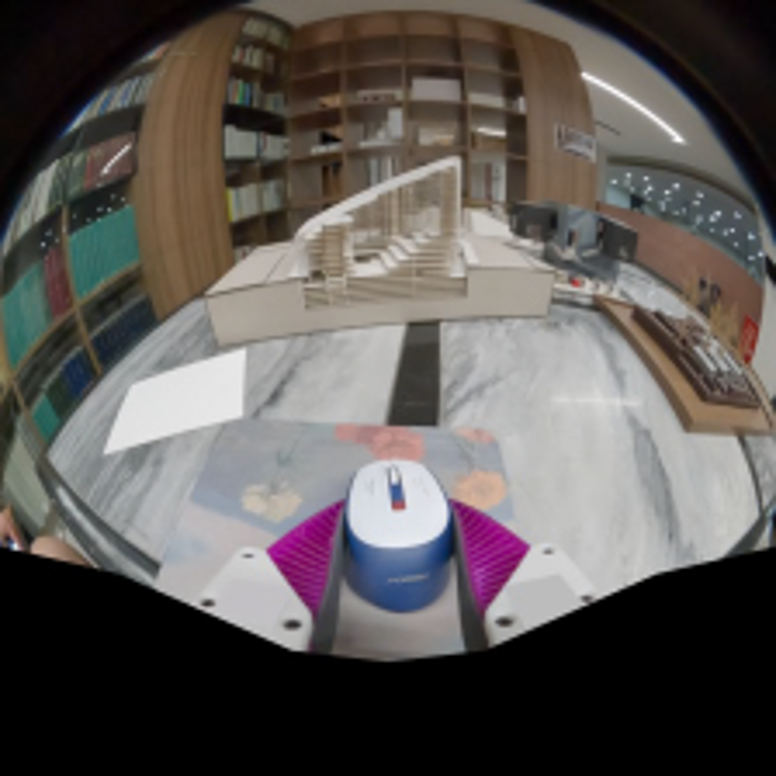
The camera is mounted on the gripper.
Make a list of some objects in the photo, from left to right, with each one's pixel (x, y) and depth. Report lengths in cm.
- white paper sheet: [202, 393]; 31.3 cm
- floral desk mat: [261, 479]; 22.0 cm
- wooden bookshelf: [268, 223]; 268.5 cm
- white architectural model: [400, 251]; 41.9 cm
- black computer monitor: [538, 223]; 61.5 cm
- black computer monitor: [618, 240]; 48.5 cm

